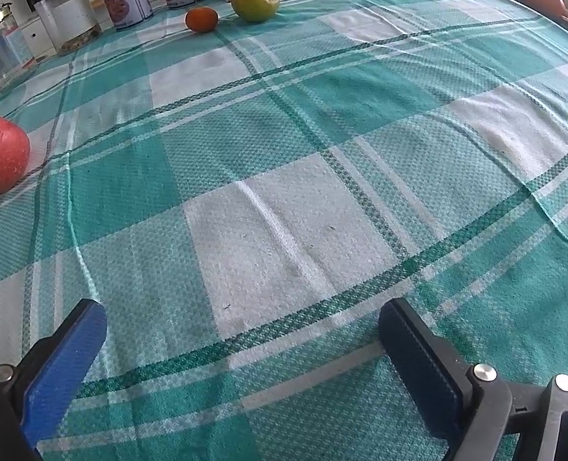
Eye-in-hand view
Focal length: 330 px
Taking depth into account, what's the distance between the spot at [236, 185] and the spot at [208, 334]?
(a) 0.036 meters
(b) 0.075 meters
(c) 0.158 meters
(b) 0.075 meters
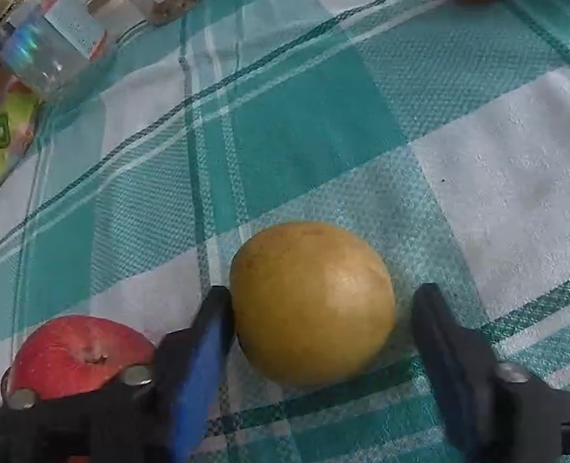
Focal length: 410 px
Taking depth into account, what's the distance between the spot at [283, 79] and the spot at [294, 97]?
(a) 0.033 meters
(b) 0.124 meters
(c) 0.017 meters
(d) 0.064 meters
(c) 0.017 meters
